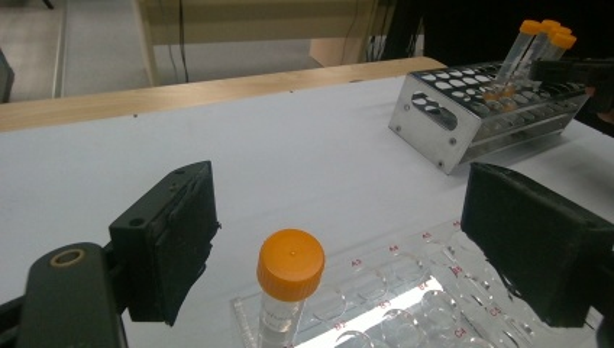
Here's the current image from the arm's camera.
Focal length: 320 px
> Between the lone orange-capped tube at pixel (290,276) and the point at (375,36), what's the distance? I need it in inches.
About 77.8in.
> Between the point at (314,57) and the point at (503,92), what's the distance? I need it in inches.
About 87.6in.
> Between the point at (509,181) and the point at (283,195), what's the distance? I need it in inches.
About 8.6in.
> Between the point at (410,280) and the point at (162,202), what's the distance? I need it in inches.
About 5.1in.
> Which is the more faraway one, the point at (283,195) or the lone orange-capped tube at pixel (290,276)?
The point at (283,195).
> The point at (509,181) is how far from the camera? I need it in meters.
About 0.083m.
